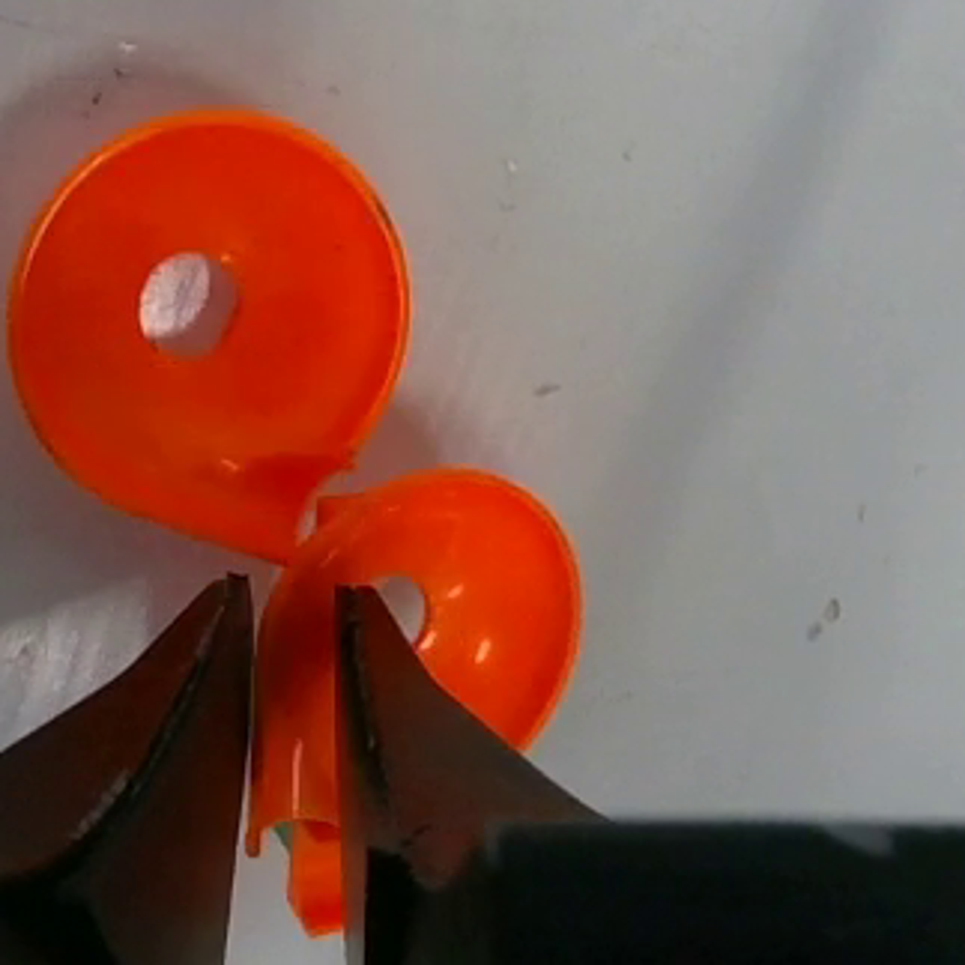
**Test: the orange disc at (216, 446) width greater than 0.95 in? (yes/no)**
yes

